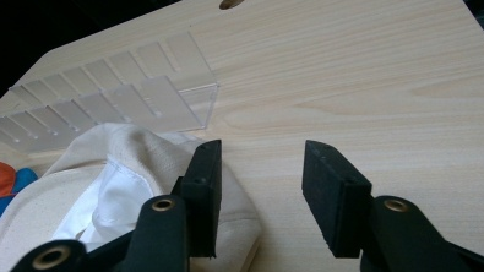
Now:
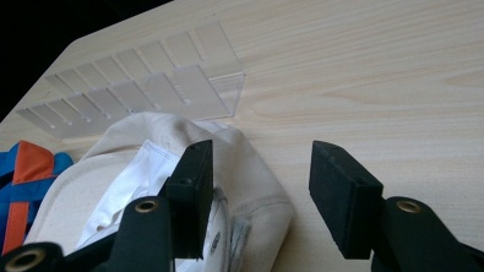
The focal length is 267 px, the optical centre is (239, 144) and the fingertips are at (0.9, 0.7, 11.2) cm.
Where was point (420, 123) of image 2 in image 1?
[390, 133]
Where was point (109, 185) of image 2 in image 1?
[74, 203]
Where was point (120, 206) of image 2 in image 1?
[84, 225]
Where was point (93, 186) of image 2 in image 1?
[56, 205]
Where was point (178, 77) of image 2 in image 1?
[146, 89]
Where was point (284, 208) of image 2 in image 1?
[250, 224]
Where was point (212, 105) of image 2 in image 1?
[184, 118]
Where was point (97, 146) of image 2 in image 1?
[60, 161]
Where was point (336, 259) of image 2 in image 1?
out of view
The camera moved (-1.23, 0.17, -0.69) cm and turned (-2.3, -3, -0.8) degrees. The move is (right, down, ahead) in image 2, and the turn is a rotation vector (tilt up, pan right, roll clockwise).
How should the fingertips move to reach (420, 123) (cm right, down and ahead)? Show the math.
In image 1: (390, 133)
Lens distortion: small, but the point shifts too little to triangulate reliably
Depth by eye ≈ 18.4 cm
Right of the camera = (x - centre x) × depth / focal length = (420 - 239) × 18.4 / 267 = 12.5 cm
Down from the camera = (y - centre y) × depth / focal length = (123 - 144) × 18.4 / 267 = -1.4 cm
From the fingertips = (right, down, depth) - fingertips = (12.5, -1.4, 18.4) - (0.9, 0.7, 11.2) = (11.6, -2.1, 7.2) cm
Would the fingertips close on that exact spot? no
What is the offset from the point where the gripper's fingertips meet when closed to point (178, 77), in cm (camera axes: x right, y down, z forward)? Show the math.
In image 1: (146, 89)
Lens distortion: small
With the camera's turn undone = (146, 89) rotated by (2.3, 3, 0.8) degrees = (161, 78)
Parallax in x = 161 - 178 = -17 px
Pixels from centre = 161 - 239 = -78 px
Depth = (focal length × move right - pixels from centre × move ahead) / parallax = (267 × (-1.23) - (-78) × (-0.69)) / (-17) = (-328.41 - 53.82) / (-17) = -382.23 / (-17) = 22.5 cm
Right of the camera = (x - centre x) × depth / focal length = (178 - 239) × 22.5 / 267 = -5.1 cm
Down from the camera = (y - centre y) × depth / focal length = (77 - 144) × 22.5 / 267 = -5.6 cm
From the fingertips = (right, down, depth) - fingertips = (-5.1, -5.6, 22.5) - (0.9, 0.7, 11.2) = (-6.0, -6.3, 11.3) cm
Would the fingertips close on that exact spot? no
